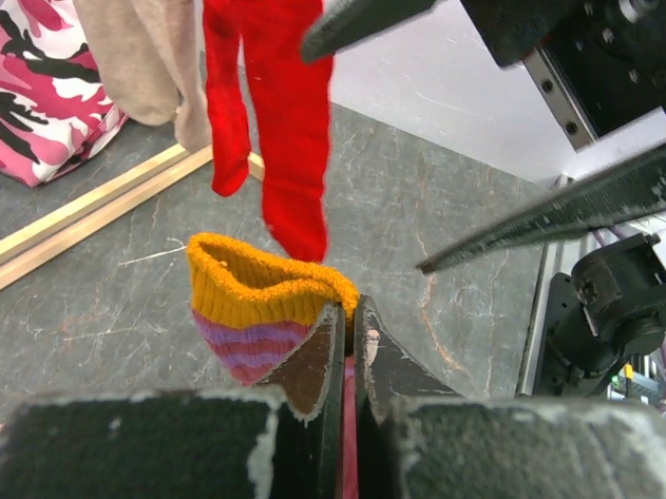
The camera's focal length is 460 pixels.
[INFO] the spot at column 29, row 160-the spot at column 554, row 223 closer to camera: spot at column 554, row 223
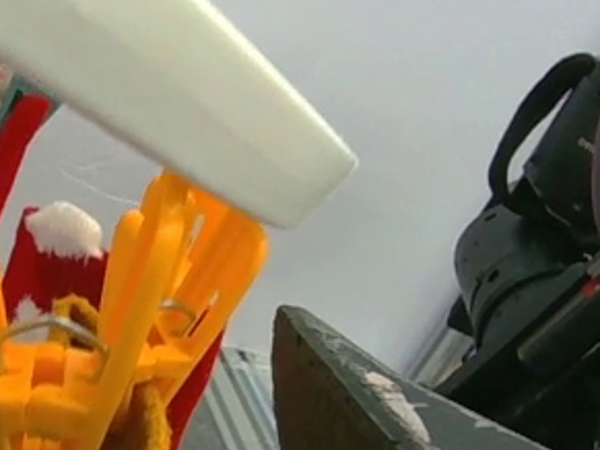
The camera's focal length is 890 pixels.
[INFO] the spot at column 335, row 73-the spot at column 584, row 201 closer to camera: spot at column 584, row 201
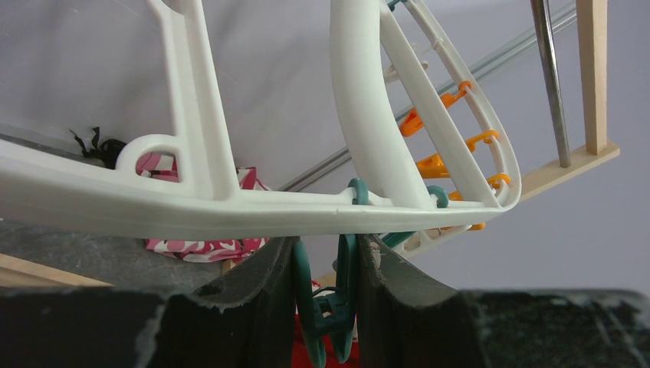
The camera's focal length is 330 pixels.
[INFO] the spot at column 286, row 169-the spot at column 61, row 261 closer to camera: spot at column 61, row 261
